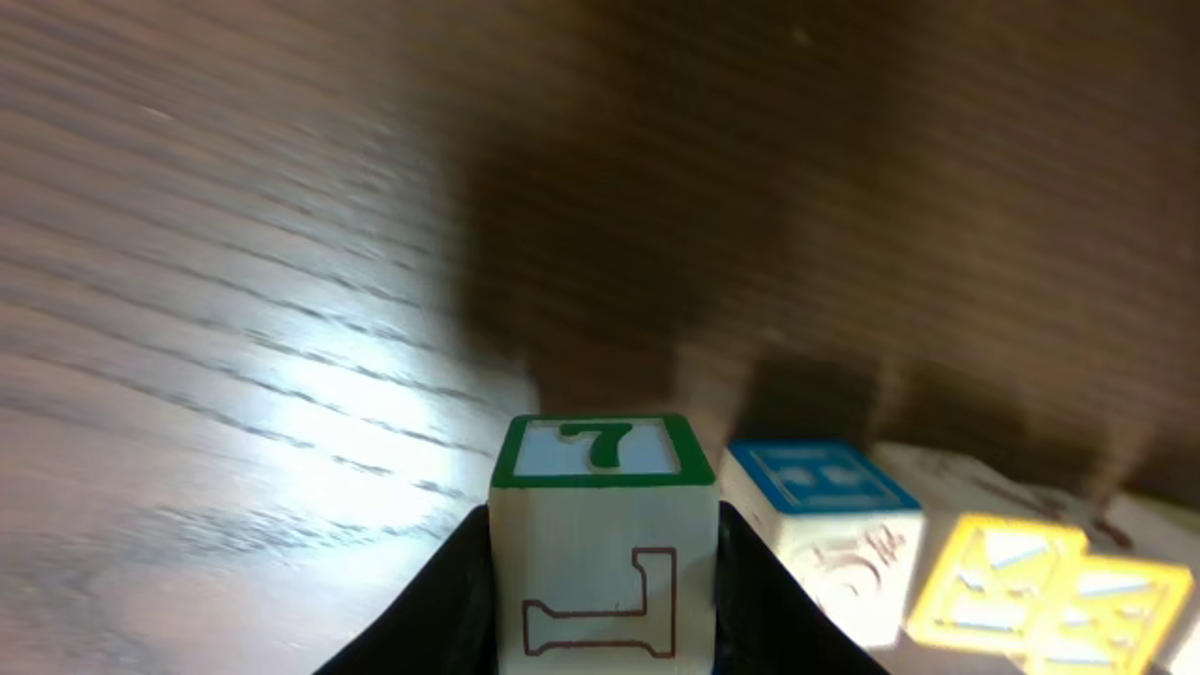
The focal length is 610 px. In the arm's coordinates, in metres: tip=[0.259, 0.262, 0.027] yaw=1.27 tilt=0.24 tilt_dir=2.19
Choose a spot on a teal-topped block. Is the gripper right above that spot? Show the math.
Teal-topped block: pixel (634, 450)
Spot straight below the gripper: (593, 558)
Error right in the picture: about 0.006 m
Error up in the picture: about 0.019 m
Picture right, in the arm's axes = (cos(yaw), sin(yaw)) = (cos(1.27), sin(1.27)) = (0.296, 0.955)
Picture up, in the arm's axes = (-sin(yaw), cos(yaw)) = (-0.955, 0.296)
Move = error right * picture right + error up * picture up = 0.006 * (0.296, 0.955) + 0.019 * (-0.955, 0.296) = (-0.016, 0.011) m
Goal = tip + move = (0.259, 0.262) + (-0.016, 0.011) = (0.243, 0.273) m
Length of the move = sqrt((-0.016)^2 + 0.011^2) = 0.019 m
Lined up (within 0.02 m)? 0.019 < 0.02, so yes
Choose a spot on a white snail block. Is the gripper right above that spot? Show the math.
White snail block: pixel (827, 509)
Spot straight below the gripper: (593, 558)
Error right in the picture: about 0.044 m
Error up in the picture: about -0.001 m
Picture right, in the arm's axes = (cos(yaw), sin(yaw)) = (cos(1.27), sin(1.27)) = (0.296, 0.955)
Picture up, in the arm's axes = (-sin(yaw), cos(yaw)) = (-0.955, 0.296)
Move = error right * picture right + error up * picture up = 0.044 * (0.296, 0.955) + (-0.001) * (-0.955, 0.296) = (0.014, 0.042) m
Goal = tip + move = (0.259, 0.262) + (0.014, 0.042) = (0.273, 0.304) m
Length of the move = sqrt(0.014^2 + 0.042^2) = 0.044 m
Lined up (within 0.02 m)? 0.044 >= 0.02, so no
